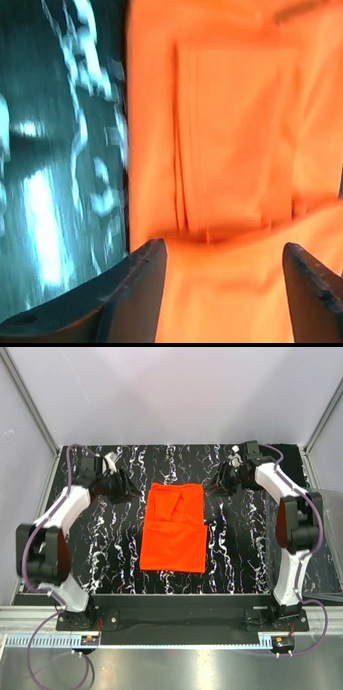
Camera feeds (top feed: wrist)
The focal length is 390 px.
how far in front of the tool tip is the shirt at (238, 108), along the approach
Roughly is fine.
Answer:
6 inches in the pointing direction.
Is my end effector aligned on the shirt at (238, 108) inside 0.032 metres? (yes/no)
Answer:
No.
